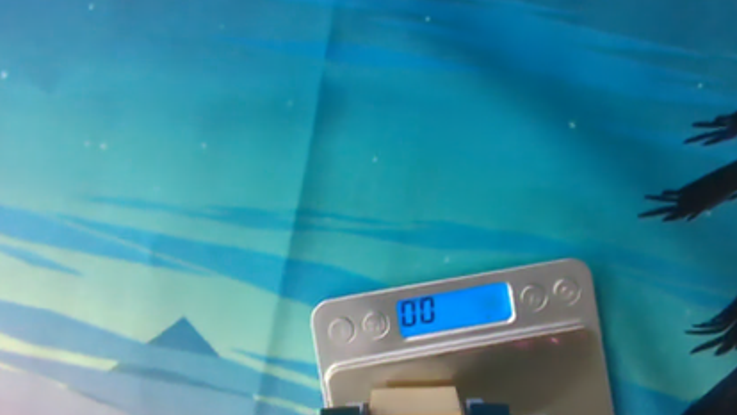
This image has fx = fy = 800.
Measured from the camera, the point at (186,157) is 303 mm away.
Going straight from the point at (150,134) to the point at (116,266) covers 50 mm.
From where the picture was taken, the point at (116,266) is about 306 mm away.
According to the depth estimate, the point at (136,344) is 307 mm from the camera.
